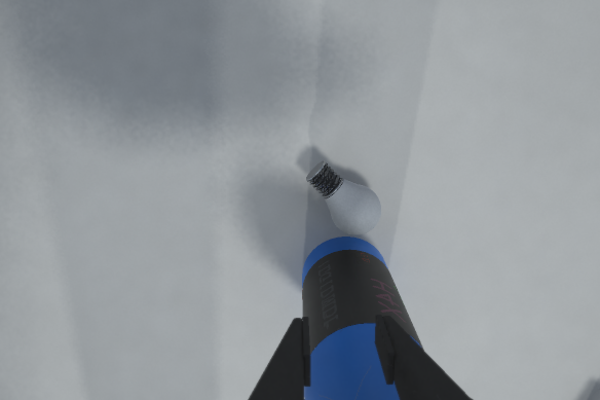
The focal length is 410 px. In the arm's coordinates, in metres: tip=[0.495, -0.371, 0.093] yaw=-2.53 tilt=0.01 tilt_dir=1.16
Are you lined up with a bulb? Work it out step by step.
Bulb: pixel (346, 201)
Where the gripper would land: (321, 204)
Offset right in the image ≈ 0.010 m
Offset up in the image ≈ 0.008 m
Image right, in the arm's axes = (cos(yaw), sin(yaw)) = (cos(-2.53), sin(-2.53)) = (-0.819, -0.574)
Image up, in the arm's axes = (-sin(yaw), cos(yaw)) = (0.574, -0.819)
Move = offset right * image right + offset up * image up = 0.010 * (-0.819, -0.574) + 0.008 * (0.574, -0.819) = (-0.004, -0.012) m
Goal = tip + move = (0.495, -0.371) + (-0.004, -0.012) = (0.491, -0.383) m
Length of the move = sqrt((-0.004)^2 + (-0.012)^2) = 0.013 m
Lined up (within 0.02 m)? 0.013 < 0.02, so yes
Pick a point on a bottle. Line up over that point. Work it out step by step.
Bottle: pixel (347, 339)
Where the gripper would land: (321, 204)
Offset right in the image ≈ 0.005 m
Offset up in the image ≈ -0.018 m
Image right, in the arm's axes = (cos(yaw), sin(yaw)) = (cos(-2.53), sin(-2.53)) = (-0.819, -0.574)
Image up, in the arm's axes = (-sin(yaw), cos(yaw)) = (0.574, -0.819)
Move = offset right * image right + offset up * image up = 0.005 * (-0.819, -0.574) + (-0.018) * (0.574, -0.819) = (-0.014, 0.012) m
Goal = tip + move = (0.495, -0.371) + (-0.014, 0.012) = (0.481, -0.359) m
Length of the move = sqrt((-0.014)^2 + 0.012^2) = 0.018 m
Lined up before moving (within 0.02 m)? 0.018 < 0.02, so yes
